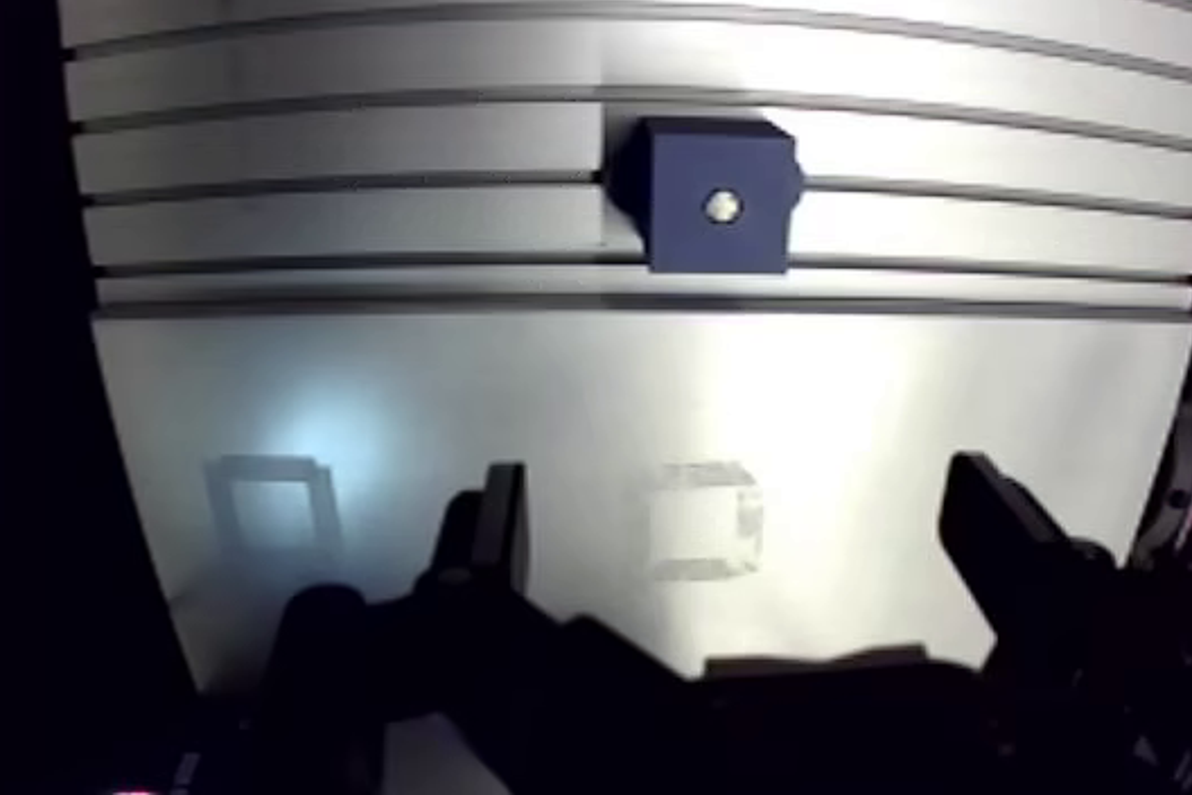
Q1. Would the dark blue block seen at (x=689, y=159) go between two walls 10 centimetres apart?
A) Yes
B) No
A1. A

Q2. In this picture, how far from the camera is the dark blue block seen at (x=689, y=159)?
A) 42.9 centimetres
B) 65.2 centimetres
A2. A

Q3. Give the depth of the bolt seen at (x=721, y=208) relative to the camera.
A) 19.5 centimetres
B) 29.3 centimetres
C) 44.1 centimetres
A3. C

